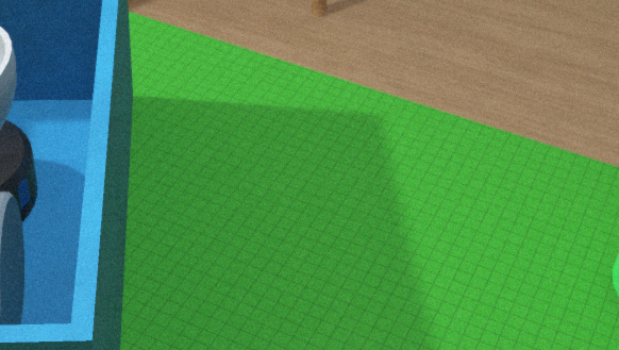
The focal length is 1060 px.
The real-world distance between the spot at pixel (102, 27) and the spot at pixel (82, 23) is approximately 11.3cm.
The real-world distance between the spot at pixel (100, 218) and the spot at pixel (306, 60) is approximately 155.3cm.
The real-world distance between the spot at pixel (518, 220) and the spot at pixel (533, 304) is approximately 6.4cm.
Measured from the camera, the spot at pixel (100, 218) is 41.8cm away.
